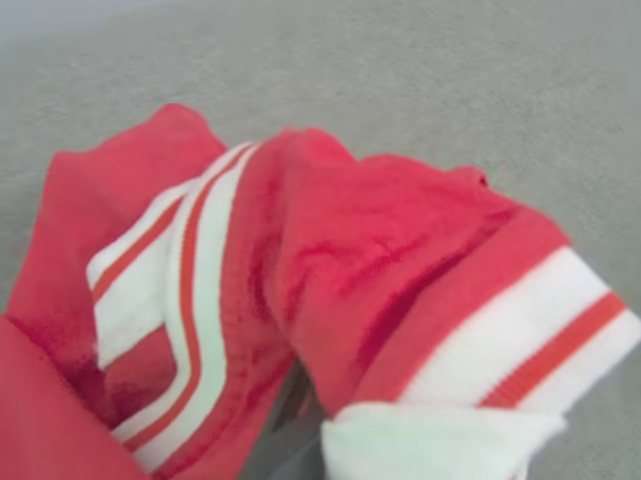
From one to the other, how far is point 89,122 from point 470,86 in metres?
0.224

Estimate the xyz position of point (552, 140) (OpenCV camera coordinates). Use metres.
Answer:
(0.152, -0.065, 0.330)

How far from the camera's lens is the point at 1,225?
22.7cm

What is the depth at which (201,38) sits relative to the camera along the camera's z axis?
300 millimetres

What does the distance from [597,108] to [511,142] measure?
95mm

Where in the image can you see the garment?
(374, 250)

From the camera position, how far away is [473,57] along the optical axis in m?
0.349

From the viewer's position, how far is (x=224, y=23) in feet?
1.016

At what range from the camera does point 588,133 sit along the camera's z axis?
1.134 ft

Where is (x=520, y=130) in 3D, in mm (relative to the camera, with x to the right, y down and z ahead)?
(128, -71, 327)

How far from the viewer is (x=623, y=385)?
279 millimetres

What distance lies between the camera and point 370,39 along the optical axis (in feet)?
1.091

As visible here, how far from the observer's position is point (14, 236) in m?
0.226
